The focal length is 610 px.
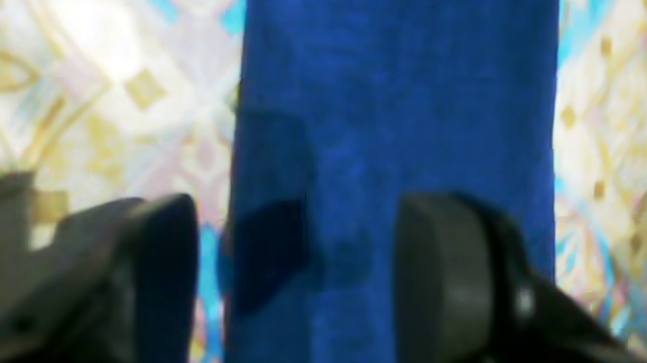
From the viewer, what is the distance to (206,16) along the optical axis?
15.5 centimetres

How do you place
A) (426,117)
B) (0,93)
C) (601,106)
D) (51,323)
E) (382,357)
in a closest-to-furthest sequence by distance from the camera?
(51,323) < (0,93) < (382,357) < (426,117) < (601,106)

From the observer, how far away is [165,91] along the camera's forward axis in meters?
0.147

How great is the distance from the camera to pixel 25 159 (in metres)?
0.129

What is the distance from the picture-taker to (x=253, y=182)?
0.157 meters

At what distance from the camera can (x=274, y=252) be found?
0.159 m

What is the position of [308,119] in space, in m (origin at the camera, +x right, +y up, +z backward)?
(-0.004, 0.016, -0.167)

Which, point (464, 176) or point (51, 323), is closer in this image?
point (51, 323)

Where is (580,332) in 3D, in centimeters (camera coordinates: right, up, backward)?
(3.4, -2.0, -7.9)

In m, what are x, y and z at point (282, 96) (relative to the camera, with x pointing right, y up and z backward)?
(-0.011, 0.021, -0.164)

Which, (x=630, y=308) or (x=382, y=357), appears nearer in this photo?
(x=382, y=357)

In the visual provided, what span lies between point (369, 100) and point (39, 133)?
0.087m

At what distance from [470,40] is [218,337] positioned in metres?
0.120

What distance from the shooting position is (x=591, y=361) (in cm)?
6.9

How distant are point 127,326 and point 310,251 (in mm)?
84

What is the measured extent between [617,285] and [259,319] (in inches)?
6.45

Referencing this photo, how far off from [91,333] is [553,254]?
0.182 metres

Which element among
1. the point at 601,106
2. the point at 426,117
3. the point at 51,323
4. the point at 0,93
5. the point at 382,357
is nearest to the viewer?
the point at 51,323

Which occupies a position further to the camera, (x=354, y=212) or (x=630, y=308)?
(x=630, y=308)

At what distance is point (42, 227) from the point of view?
0.129m

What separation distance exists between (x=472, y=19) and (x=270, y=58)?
73mm

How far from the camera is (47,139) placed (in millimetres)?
131

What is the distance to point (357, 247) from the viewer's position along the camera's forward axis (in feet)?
0.547
